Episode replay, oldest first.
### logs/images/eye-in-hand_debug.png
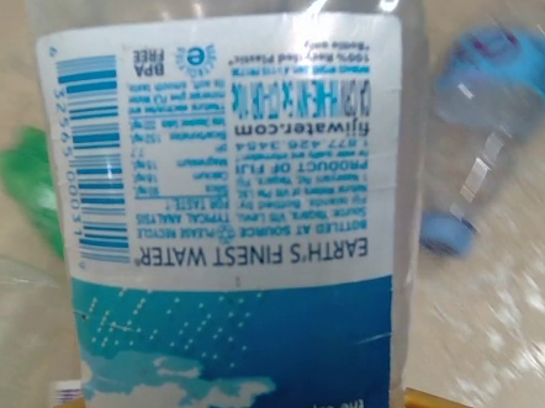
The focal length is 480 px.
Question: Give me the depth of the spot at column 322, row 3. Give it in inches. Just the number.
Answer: 2.0

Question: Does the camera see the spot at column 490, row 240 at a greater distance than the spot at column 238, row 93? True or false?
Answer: true

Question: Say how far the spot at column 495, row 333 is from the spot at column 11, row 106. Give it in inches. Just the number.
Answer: 17.6

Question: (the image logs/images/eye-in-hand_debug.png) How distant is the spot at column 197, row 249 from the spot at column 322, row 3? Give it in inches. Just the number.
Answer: 1.1

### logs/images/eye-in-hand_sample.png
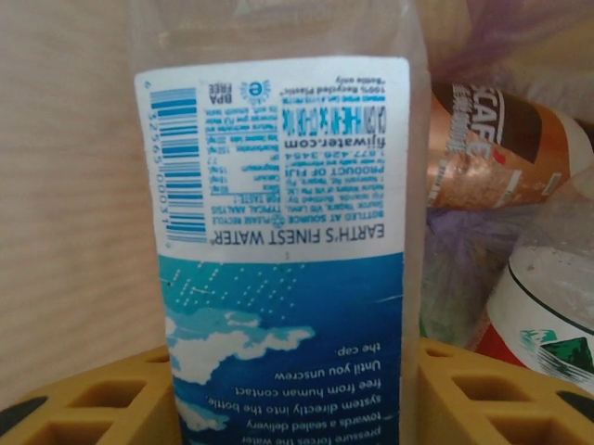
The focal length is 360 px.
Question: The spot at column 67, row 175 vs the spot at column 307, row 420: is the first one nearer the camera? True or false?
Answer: false

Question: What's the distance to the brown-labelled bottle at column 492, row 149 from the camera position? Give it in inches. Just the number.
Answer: 5.9

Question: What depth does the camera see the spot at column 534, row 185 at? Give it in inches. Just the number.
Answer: 6.1

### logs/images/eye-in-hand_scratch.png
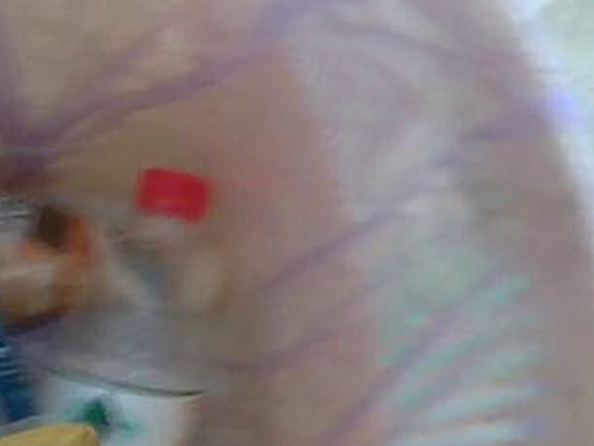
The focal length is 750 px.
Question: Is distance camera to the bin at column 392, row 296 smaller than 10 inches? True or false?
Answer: true

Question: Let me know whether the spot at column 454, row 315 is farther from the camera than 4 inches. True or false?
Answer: true

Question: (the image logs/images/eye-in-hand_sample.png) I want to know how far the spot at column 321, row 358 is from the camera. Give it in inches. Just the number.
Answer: 2.3

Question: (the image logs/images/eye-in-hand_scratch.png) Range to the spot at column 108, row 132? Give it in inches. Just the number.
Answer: 12.8

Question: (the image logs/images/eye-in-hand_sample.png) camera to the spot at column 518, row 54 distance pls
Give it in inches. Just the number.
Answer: 6.3

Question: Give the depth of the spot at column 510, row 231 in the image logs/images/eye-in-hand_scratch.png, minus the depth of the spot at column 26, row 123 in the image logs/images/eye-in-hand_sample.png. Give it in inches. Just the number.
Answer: 1.8

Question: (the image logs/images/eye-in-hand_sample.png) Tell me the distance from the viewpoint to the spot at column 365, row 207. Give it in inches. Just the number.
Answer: 2.2

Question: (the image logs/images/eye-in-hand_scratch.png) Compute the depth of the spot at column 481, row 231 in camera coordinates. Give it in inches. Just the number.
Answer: 5.4

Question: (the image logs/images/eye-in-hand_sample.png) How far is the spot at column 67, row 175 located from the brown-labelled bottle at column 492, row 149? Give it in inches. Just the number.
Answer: 6.0

